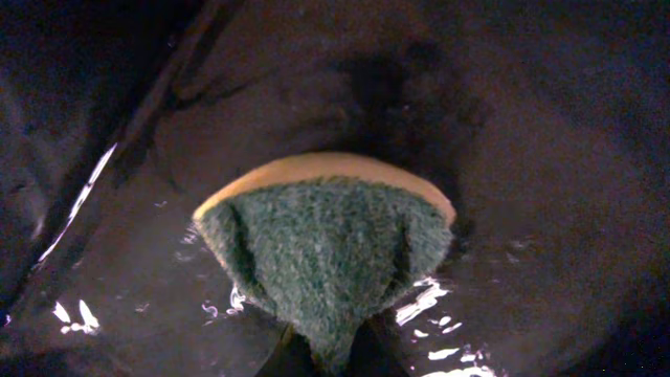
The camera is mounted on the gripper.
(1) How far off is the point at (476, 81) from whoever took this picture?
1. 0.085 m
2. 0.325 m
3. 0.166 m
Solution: 1
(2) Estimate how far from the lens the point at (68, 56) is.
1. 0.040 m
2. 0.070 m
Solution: 2
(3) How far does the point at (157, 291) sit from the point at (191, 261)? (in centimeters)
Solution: 1.7 cm
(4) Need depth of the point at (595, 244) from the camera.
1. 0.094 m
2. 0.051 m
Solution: 1
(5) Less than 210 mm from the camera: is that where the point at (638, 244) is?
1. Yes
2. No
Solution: 1
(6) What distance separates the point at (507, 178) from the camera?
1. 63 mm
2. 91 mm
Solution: 2
